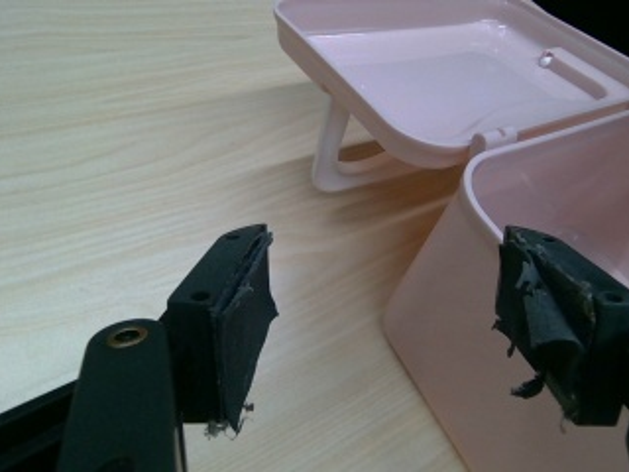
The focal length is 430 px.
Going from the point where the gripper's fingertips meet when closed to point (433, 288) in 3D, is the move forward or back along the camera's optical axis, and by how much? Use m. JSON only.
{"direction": "forward", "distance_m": 0.082}

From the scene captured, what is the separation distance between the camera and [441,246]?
0.18m

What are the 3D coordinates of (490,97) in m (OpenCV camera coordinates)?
(0.113, -0.089, 0.265)

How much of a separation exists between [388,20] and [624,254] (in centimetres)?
24.8

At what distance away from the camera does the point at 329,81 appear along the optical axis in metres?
0.22

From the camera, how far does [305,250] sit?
28.1 cm

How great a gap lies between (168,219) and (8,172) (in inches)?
3.97

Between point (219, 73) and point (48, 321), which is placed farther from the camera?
point (219, 73)

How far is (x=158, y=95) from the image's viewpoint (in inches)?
13.44

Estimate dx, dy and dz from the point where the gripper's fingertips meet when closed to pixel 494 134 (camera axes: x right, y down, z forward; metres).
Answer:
(0.056, -0.049, 0.059)

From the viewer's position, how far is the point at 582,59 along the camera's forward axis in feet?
0.95

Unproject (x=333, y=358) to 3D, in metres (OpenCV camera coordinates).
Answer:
(0.011, 0.069, 0.241)

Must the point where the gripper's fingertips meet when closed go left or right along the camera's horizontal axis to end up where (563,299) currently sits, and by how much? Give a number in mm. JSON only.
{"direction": "right", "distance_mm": 28}

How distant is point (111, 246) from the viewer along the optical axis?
0.26 meters

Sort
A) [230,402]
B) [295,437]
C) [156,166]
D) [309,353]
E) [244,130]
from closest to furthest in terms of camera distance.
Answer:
[230,402] < [295,437] < [309,353] < [156,166] < [244,130]

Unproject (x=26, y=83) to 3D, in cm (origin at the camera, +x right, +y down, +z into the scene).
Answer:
(-20.7, -11.0, 32.5)

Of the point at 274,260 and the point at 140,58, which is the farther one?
the point at 140,58

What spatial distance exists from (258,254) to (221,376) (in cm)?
2.7

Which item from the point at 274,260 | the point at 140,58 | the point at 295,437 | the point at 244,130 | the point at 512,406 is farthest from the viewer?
the point at 140,58

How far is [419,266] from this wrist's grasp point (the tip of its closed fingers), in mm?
95

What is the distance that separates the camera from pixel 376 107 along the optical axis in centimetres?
18.8

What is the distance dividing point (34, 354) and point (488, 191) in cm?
23.4

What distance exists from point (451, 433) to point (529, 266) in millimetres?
166

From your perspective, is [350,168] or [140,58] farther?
[140,58]

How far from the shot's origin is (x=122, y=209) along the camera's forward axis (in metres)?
0.28

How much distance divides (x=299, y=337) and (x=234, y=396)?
6.75 inches

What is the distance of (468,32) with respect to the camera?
32.7 centimetres
